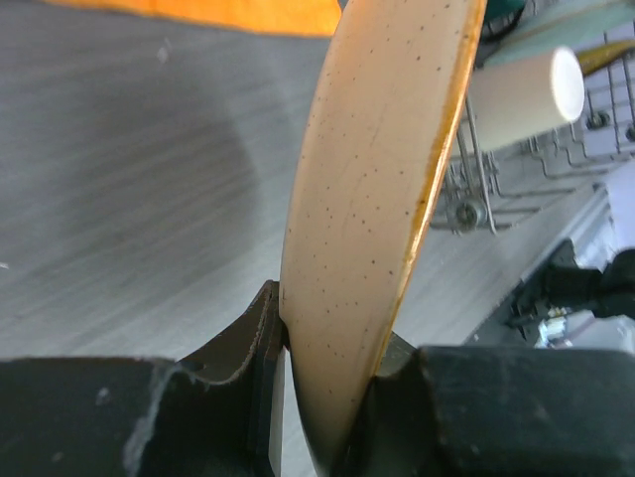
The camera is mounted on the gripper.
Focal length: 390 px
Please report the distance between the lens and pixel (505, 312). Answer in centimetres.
52.3 centimetres, roughly.

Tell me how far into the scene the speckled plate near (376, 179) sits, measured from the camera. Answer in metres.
Its depth is about 0.060 metres.

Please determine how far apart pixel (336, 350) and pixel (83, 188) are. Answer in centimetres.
Looks like 21.8 centimetres.

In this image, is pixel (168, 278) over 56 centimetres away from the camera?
No.

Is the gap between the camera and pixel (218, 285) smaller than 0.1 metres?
No.

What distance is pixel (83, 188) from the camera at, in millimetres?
Around 232 millimetres.

